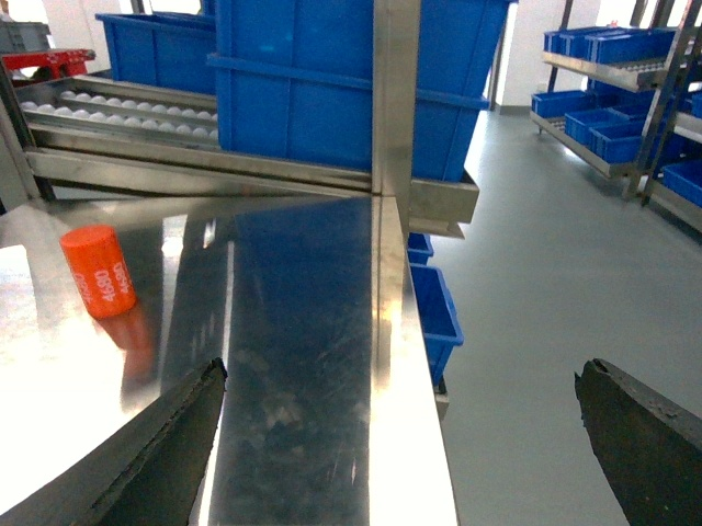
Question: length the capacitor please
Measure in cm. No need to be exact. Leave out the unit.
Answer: 9

